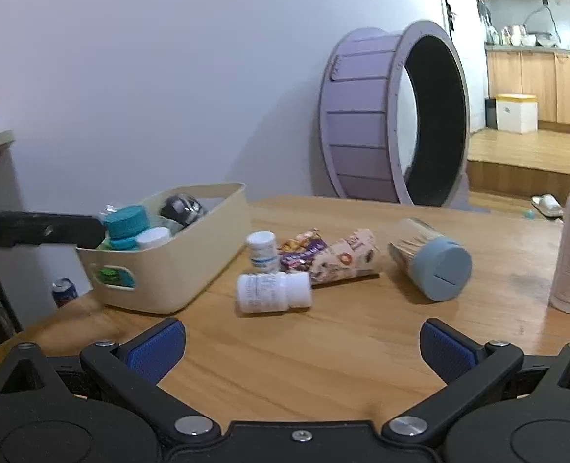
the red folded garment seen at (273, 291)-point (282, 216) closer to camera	Not in this picture
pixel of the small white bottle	(263, 251)
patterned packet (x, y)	(347, 259)
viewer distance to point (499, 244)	13.4 inches
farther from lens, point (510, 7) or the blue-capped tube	Point (510, 7)
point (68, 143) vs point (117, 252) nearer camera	Point (117, 252)
